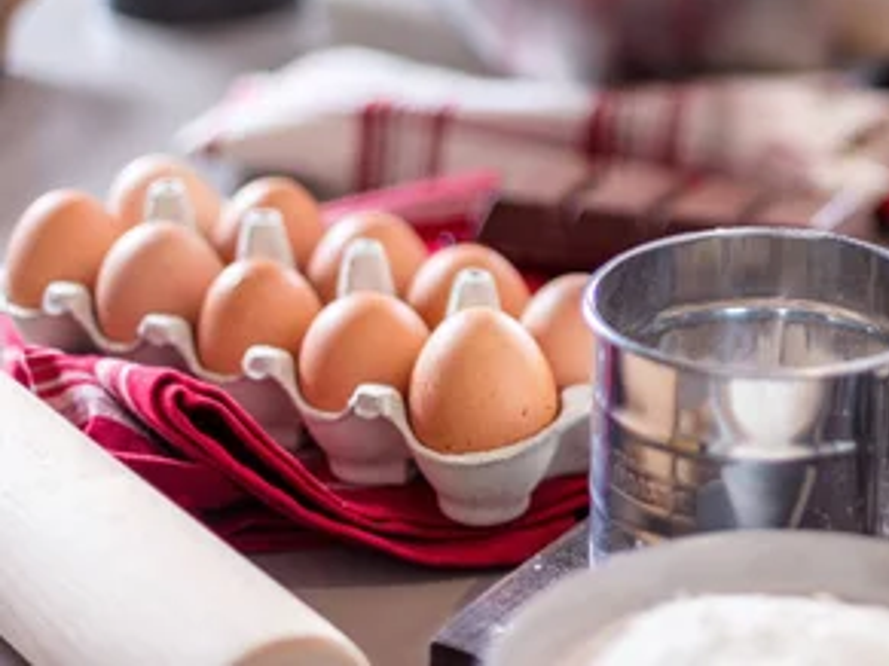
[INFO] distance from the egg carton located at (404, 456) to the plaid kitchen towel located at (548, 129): 1 ft
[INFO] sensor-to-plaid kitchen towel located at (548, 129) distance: 5 ft
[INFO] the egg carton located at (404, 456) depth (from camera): 4 ft
